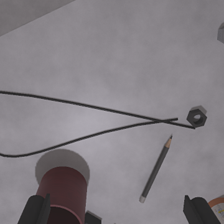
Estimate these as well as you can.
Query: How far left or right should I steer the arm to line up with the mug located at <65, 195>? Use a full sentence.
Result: Centering the tool tip on the mug located at <65, 195> calls for a sideways translation of 6.1 cm left.
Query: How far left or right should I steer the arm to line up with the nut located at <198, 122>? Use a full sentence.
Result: Centering the tool tip on the nut located at <198, 122> calls for a sideways translation of 15.2 cm right.
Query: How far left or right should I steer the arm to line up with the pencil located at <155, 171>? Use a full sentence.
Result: Centering the tool tip on the pencil located at <155, 171> calls for a sideways translation of 8.7 cm right.
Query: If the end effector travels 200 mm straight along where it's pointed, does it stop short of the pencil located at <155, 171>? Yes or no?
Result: yes
